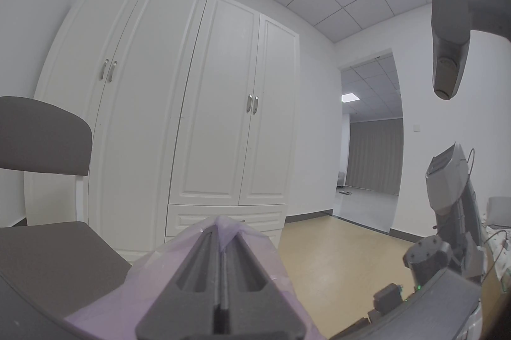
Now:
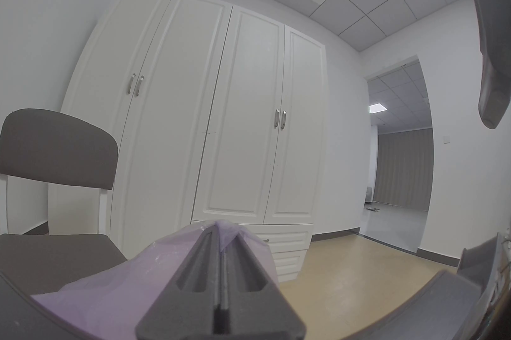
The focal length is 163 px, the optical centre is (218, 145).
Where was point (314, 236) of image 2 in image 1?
[288, 217]
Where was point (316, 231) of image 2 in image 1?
[290, 213]
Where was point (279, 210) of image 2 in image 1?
[253, 191]
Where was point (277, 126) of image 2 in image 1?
[249, 111]
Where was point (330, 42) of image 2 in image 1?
[305, 32]
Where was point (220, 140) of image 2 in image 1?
[194, 125]
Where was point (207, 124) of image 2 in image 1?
[181, 109]
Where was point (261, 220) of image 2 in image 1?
[236, 202]
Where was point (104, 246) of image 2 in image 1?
[85, 234]
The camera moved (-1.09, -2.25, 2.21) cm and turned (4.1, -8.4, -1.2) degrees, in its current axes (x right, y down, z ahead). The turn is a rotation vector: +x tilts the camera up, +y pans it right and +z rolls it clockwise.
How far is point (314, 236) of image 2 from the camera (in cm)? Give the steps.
Same point in image 1: (288, 217)
Lens distortion: too large to triangulate
Depth ≈ 154.6 cm
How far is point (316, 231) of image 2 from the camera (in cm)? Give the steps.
Same point in image 1: (290, 213)
Lens distortion: too large to triangulate
Depth ≈ 155.5 cm
